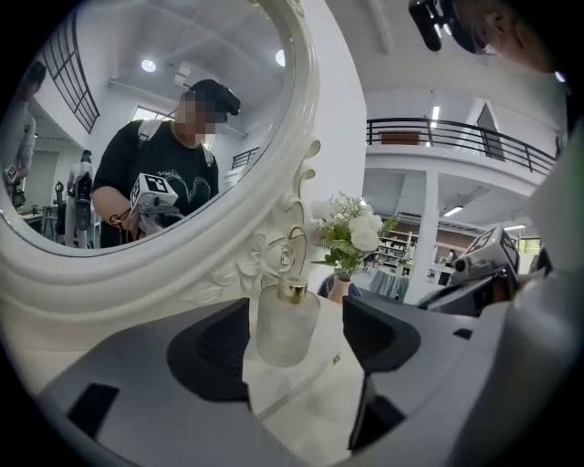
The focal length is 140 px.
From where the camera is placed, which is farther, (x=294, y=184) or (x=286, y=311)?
(x=294, y=184)

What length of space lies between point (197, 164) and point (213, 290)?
0.145 m

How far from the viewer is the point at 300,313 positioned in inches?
4.90

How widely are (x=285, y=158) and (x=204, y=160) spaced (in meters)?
0.105

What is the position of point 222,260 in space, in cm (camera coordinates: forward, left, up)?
(14.2, 8.0, -3.1)

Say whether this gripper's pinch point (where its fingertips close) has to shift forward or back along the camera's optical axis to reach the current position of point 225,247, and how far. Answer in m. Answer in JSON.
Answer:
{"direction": "forward", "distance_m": 0.027}

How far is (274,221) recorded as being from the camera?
20.2 centimetres

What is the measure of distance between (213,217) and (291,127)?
176 mm

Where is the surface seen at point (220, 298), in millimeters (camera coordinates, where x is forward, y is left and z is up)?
(151, 92, -83)

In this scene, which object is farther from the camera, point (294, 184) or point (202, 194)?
point (294, 184)

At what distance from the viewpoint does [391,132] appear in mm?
2181

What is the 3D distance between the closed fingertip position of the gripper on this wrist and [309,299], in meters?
0.039

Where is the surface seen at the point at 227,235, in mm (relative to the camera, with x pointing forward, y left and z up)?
(136, 69, -3)

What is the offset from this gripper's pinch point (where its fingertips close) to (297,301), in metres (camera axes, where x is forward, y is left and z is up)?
(0.020, 0.004, -0.016)

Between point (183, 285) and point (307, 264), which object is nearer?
point (183, 285)

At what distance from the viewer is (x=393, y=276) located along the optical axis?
86.68 inches

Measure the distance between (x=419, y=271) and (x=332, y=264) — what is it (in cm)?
267.4

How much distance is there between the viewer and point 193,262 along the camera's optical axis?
111mm

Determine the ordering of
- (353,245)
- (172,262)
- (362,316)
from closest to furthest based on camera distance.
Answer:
1. (362,316)
2. (172,262)
3. (353,245)

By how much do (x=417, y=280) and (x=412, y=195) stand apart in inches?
88.77

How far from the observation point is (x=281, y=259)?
0.200 m

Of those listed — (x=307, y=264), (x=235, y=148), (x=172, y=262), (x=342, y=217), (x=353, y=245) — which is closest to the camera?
(x=172, y=262)

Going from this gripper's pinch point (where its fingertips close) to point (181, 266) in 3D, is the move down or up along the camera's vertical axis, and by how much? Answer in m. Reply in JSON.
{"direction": "up", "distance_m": 0.023}

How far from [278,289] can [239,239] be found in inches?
2.76

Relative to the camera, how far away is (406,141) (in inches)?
80.13

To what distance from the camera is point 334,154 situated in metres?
0.372

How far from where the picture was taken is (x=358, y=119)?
0.603 m
